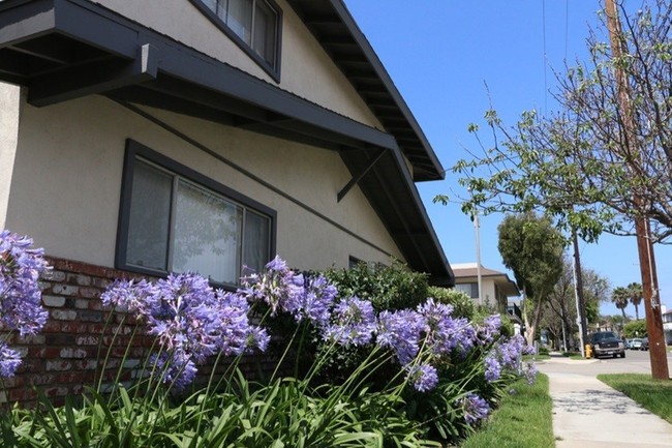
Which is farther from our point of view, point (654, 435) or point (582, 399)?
point (582, 399)

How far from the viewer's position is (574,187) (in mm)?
9781

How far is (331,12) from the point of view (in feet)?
31.4

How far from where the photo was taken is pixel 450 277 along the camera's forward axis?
1631 centimetres

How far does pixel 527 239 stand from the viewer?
34.4m

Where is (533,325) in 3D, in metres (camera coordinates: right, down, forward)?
(12.91, 6.60, 37.47)

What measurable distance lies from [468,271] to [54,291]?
37613 millimetres

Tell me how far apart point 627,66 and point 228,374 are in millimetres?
7686

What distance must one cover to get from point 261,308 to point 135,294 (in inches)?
111

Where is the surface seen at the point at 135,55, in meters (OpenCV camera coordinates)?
(-1.53, -1.29, 4.39)

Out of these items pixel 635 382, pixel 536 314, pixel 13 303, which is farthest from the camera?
pixel 536 314

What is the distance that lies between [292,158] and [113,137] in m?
4.07

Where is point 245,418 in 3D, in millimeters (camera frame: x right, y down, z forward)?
(-612, 1315, 3889)

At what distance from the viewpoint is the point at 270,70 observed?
27.8 feet

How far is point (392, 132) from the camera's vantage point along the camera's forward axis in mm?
13852

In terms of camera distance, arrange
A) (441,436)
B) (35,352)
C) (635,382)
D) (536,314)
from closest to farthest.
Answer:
(35,352) → (441,436) → (635,382) → (536,314)

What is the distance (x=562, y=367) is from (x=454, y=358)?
60.8ft

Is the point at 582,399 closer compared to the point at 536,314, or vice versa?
the point at 582,399

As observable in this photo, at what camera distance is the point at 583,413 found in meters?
9.37

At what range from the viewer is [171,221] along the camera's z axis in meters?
6.09

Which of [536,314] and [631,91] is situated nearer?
[631,91]

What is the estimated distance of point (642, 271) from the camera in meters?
13.7

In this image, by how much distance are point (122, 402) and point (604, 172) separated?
859cm
